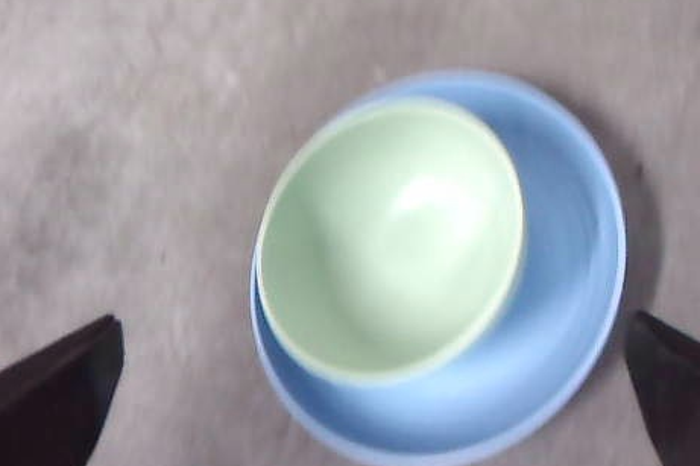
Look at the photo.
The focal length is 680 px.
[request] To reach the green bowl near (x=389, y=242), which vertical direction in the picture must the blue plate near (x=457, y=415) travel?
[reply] up
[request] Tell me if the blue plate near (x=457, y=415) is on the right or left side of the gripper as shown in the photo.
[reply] right
